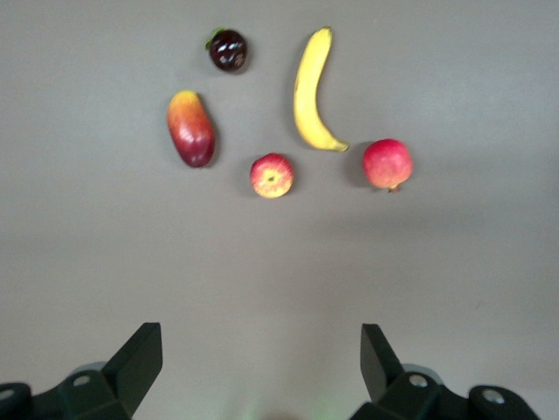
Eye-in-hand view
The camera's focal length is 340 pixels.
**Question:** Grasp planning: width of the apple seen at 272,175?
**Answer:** around 6.9 cm

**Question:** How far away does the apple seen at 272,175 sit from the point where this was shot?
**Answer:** around 53.0 cm

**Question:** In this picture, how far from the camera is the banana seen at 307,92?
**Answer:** around 52.6 cm

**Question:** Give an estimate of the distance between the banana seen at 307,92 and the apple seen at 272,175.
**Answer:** around 14.1 cm

